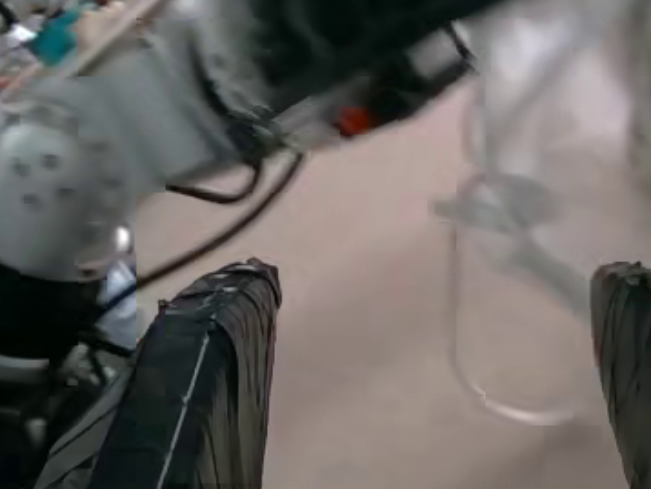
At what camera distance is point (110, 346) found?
304mm

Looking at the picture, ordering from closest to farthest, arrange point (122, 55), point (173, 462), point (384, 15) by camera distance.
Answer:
point (173, 462), point (384, 15), point (122, 55)

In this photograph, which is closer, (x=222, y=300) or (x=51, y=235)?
(x=222, y=300)

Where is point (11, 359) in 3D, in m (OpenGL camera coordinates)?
(-0.121, -0.044, -0.284)

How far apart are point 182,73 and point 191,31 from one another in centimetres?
1.6

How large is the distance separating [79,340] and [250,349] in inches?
9.22

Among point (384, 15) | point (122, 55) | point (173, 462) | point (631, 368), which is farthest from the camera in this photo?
point (122, 55)

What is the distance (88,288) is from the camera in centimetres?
28.4

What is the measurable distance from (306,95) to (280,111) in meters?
0.01

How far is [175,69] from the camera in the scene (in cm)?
22.8

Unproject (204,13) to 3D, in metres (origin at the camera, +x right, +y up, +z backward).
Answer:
(-0.031, 0.060, -0.186)

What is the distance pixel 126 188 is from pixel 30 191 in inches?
1.26

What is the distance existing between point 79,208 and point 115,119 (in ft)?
0.12

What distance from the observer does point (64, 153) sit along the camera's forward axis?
0.808 feet

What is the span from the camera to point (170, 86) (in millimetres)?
231

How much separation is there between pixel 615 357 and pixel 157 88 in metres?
0.18

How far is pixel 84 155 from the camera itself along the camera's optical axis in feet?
0.81

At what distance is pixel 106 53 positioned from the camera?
0.768 ft

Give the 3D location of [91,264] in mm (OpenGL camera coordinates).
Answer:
(-88, -7, -277)

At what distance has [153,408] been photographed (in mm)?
63

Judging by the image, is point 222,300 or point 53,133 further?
point 53,133

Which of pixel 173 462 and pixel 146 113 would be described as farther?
pixel 146 113

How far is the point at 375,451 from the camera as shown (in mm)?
254
